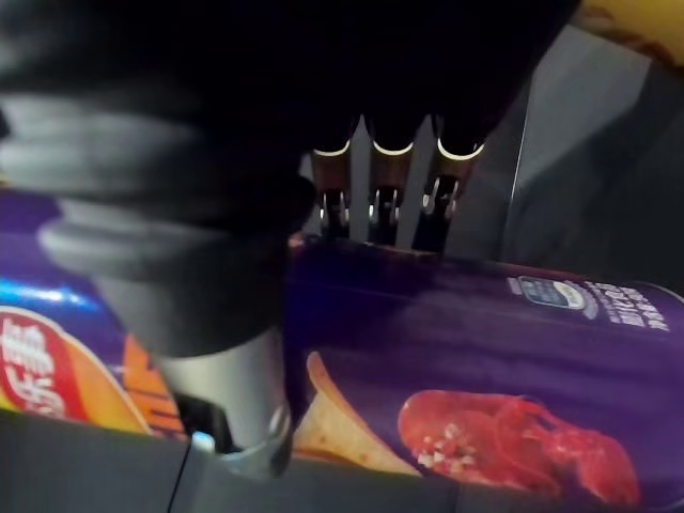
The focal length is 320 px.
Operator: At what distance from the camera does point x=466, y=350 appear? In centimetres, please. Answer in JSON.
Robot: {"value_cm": 8.4}
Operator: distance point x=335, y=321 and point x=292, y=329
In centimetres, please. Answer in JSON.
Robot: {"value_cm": 1.2}
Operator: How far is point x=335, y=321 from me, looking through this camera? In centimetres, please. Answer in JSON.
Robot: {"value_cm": 8.6}
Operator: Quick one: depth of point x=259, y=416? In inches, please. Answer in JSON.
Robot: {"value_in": 2.8}
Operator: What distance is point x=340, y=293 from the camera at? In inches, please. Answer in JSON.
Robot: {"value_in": 3.5}
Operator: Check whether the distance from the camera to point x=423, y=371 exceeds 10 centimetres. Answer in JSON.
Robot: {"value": false}
